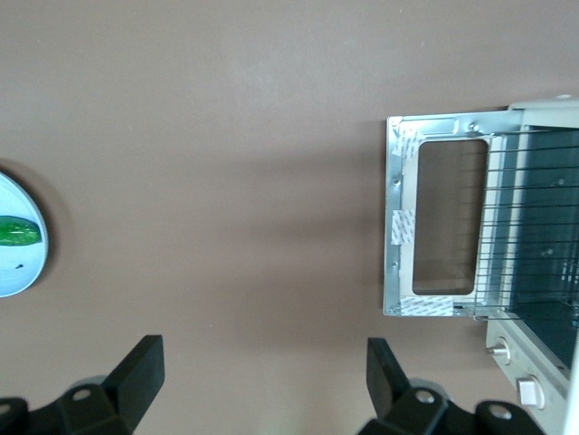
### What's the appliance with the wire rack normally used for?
heating or toasting food

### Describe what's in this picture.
A wrist view of two black gripper fingers over a plain beige-grey surface, with an open toaster oven on the right and part of a light round dish holding a green item on the left.

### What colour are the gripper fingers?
The gripper fingers are black.

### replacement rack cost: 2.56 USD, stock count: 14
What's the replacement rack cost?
2.56 USD

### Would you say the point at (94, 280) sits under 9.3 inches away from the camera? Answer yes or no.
no

